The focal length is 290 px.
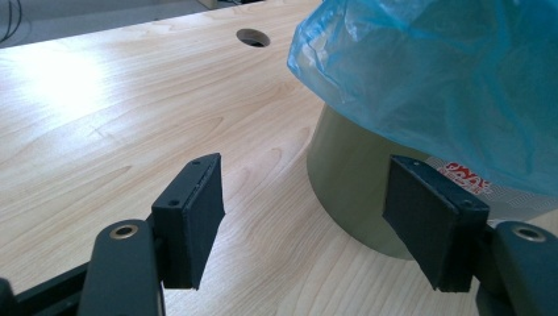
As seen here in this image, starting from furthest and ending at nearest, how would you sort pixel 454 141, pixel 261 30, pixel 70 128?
pixel 261 30 > pixel 70 128 > pixel 454 141

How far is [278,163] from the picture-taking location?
26.7cm

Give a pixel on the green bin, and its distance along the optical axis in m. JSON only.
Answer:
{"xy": [348, 191], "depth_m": 0.217}

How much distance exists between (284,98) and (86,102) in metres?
0.197

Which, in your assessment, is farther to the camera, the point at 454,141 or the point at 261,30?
the point at 261,30

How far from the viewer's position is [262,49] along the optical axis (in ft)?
1.283

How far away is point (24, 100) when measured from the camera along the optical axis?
0.239 metres

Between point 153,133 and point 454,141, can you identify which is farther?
point 153,133

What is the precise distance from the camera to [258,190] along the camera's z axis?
24.3 centimetres

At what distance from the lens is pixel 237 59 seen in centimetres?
35.9

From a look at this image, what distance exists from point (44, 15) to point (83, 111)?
5.318ft

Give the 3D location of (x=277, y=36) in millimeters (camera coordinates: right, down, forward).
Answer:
(-3, -183, 427)

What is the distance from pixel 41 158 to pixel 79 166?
0.088 feet

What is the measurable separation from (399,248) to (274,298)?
105 mm

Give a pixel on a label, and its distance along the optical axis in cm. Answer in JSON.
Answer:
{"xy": [467, 177], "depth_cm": 15.7}

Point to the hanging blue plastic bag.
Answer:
(434, 78)

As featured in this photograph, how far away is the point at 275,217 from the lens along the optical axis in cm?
23.0

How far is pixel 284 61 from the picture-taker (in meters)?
0.385

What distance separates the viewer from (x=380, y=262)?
0.229 meters

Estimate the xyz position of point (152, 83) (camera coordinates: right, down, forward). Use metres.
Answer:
(-0.130, -0.076, 0.292)
